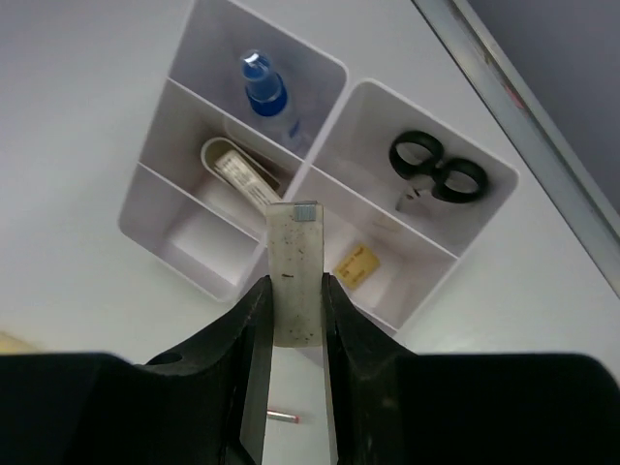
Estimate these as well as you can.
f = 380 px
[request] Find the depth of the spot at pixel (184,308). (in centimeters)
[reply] Roughly 31.6 centimeters from the viewpoint.
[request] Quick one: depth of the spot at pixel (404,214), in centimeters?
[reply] About 31.2 centimeters from the camera.
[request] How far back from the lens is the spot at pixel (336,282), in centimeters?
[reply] The spot at pixel (336,282) sits about 13.6 centimeters away.
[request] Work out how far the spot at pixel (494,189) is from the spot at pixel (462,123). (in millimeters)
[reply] 146 millimeters or so.
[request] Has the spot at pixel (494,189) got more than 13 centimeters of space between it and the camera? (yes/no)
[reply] yes
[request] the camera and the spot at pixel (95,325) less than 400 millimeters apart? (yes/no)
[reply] yes
